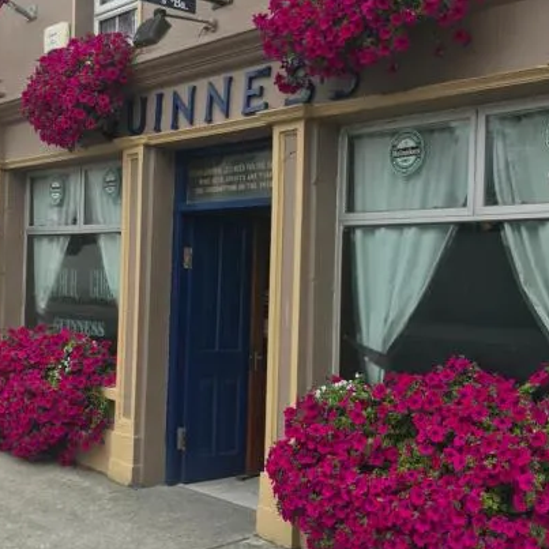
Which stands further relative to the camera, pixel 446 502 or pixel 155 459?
pixel 155 459

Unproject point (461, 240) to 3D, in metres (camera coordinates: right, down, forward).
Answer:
(1.07, -0.20, 4.86)

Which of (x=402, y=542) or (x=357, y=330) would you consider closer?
(x=402, y=542)

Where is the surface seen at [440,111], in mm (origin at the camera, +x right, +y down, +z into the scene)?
(970, -956, 4934)

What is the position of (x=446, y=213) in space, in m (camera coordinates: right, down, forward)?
(1.00, -0.36, 4.92)

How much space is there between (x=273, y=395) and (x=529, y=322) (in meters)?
1.75

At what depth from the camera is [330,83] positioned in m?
5.30

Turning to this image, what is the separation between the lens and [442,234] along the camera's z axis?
496 centimetres

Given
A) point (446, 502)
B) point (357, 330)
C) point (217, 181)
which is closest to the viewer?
point (446, 502)

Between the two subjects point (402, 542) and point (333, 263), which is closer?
point (402, 542)

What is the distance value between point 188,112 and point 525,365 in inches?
125

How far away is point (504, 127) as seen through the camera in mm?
4706

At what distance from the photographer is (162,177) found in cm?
670

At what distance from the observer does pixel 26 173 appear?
8.46 m

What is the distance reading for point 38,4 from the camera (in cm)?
805

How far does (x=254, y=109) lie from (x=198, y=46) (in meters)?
0.70

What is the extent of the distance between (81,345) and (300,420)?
311cm

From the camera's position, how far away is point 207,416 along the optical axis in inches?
272

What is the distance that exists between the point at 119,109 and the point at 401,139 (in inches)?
105

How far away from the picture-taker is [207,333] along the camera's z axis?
6887mm

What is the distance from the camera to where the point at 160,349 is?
671 centimetres

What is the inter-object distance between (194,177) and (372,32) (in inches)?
99.4

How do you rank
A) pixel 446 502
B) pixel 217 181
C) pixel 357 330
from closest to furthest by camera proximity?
pixel 446 502 < pixel 357 330 < pixel 217 181
